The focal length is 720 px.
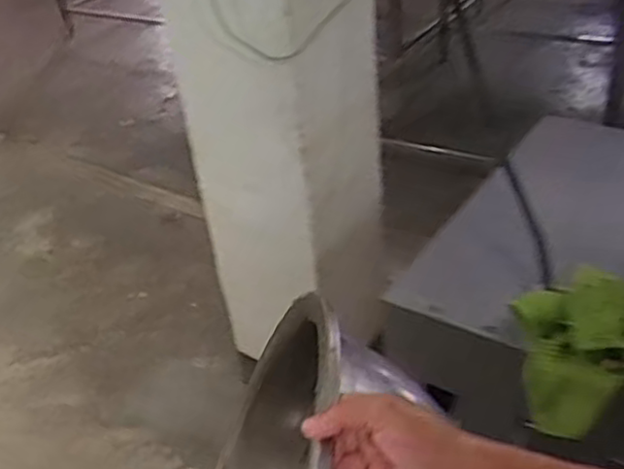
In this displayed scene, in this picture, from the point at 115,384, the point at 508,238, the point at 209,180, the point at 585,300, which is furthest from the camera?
the point at 115,384

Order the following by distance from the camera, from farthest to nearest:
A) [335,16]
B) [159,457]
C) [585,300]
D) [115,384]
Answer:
1. [115,384]
2. [159,457]
3. [335,16]
4. [585,300]

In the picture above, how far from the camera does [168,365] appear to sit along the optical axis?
2.140 m

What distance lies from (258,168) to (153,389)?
86.5 cm

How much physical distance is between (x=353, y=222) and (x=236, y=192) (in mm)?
286

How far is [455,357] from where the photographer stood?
1.664m

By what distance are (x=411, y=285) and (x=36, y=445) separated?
1.097 m

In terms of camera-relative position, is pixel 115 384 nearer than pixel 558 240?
No

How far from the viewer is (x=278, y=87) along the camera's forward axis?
4.246 feet

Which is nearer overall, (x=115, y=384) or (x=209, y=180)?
(x=209, y=180)

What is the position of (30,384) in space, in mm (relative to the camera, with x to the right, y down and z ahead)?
(-799, 424, 2030)

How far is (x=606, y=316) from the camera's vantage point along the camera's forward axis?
39.62 inches

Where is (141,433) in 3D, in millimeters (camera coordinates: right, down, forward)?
(-453, 527, 1895)

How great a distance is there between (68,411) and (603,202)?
4.710 ft

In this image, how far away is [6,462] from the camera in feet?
5.963

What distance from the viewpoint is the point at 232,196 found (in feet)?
5.101

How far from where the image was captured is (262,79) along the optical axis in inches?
51.03

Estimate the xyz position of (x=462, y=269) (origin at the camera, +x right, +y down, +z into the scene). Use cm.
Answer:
(29.2, 6.8, 139.3)

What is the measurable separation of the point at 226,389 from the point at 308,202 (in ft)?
2.641

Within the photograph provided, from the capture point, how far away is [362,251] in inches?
66.53

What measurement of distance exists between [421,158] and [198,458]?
4.919 ft

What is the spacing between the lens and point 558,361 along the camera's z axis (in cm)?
100.2

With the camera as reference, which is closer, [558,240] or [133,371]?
[558,240]
